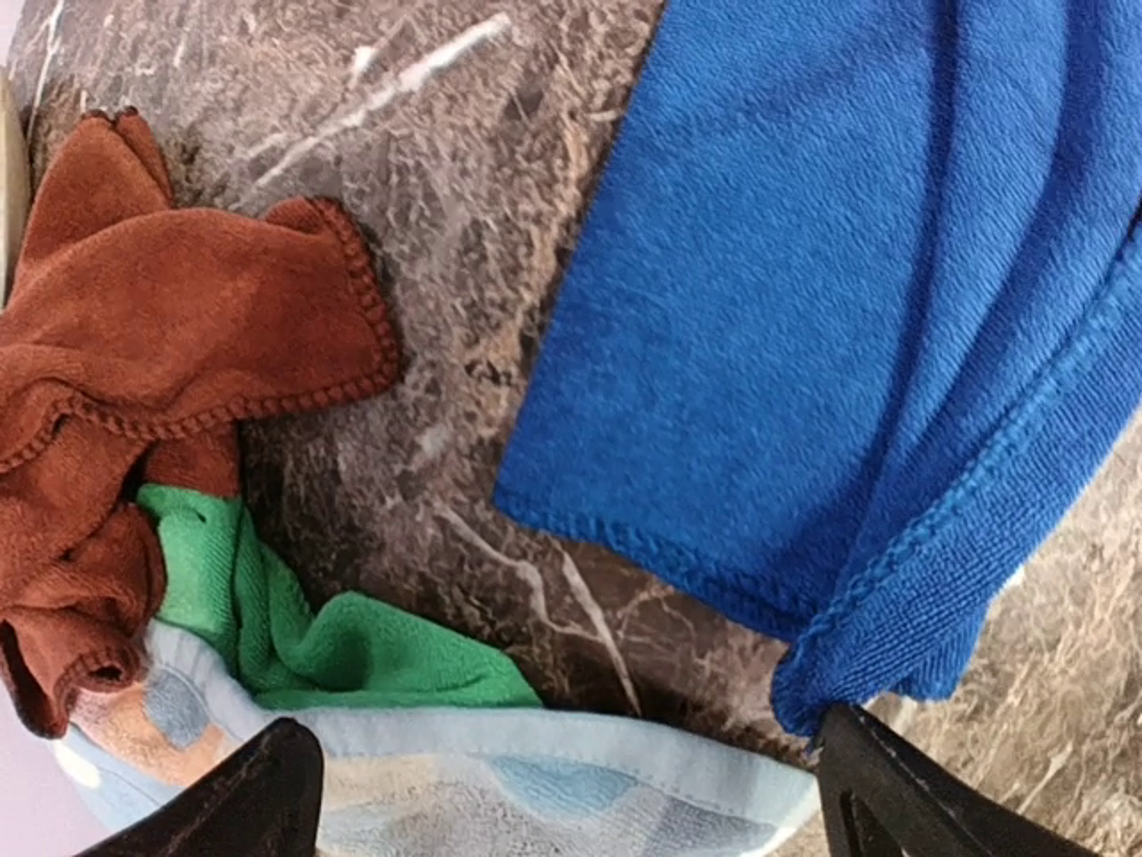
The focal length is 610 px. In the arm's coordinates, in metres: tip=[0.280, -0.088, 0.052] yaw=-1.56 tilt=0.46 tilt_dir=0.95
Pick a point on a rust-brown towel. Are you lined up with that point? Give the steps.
Rust-brown towel: at (161, 325)
Spot straight below the gripper: (637, 647)
Gap right in the image ~ -0.121 m
Gap up in the image ~ 0.076 m
Image right, in the arm's axes = (cos(yaw), sin(yaw)) = (cos(-1.56), sin(-1.56)) = (0.011, -1.000)
Image up, in the arm's axes = (-sin(yaw), cos(yaw)) = (1.000, 0.011)
Move = gap right * image right + gap up * image up = -0.121 * (0.011, -1.000) + 0.076 * (1.000, 0.011) = (0.075, 0.122) m
New position = tip + move = (0.280, -0.088) + (0.075, 0.122) = (0.355, 0.034) m
Distance to move = sqrt(0.075**2 + 0.122**2) = 0.143 m
Lined up (within 0.02 m)? 0.143 >= 0.02, so no
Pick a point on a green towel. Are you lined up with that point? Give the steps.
Green towel: at (363, 652)
Spot straight below the gripper: (637, 647)
Gap right in the image ~ -0.070 m
Gap up in the image ~ -0.010 m
Image right, in the arm's axes = (cos(yaw), sin(yaw)) = (cos(-1.56), sin(-1.56)) = (0.011, -1.000)
Image up, in the arm's axes = (-sin(yaw), cos(yaw)) = (1.000, 0.011)
Move = gap right * image right + gap up * image up = -0.070 * (0.011, -1.000) + (-0.010) * (1.000, 0.011) = (-0.011, 0.070) m
New position = tip + move = (0.280, -0.088) + (-0.011, 0.070) = (0.269, -0.018) m
Distance to move = sqrt((-0.011)**2 + 0.070**2) = 0.071 m
Lined up (within 0.02 m)? 0.071 >= 0.02, so no
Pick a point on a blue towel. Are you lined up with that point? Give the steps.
Blue towel: at (839, 370)
Spot straight below the gripper: (637, 647)
Gap right in the image ~ 0.039 m
Gap up in the image ~ 0.062 m
Image right, in the arm's axes = (cos(yaw), sin(yaw)) = (cos(-1.56), sin(-1.56)) = (0.011, -1.000)
Image up, in the arm's axes = (-sin(yaw), cos(yaw)) = (1.000, 0.011)
Move = gap right * image right + gap up * image up = 0.039 * (0.011, -1.000) + 0.062 * (1.000, 0.011) = (0.062, -0.038) m
New position = tip + move = (0.280, -0.088) + (0.062, -0.038) = (0.342, -0.126) m
Distance to move = sqrt(0.062**2 + (-0.038)**2) = 0.073 m
Lined up (within 0.02 m)? 0.073 >= 0.02, so no
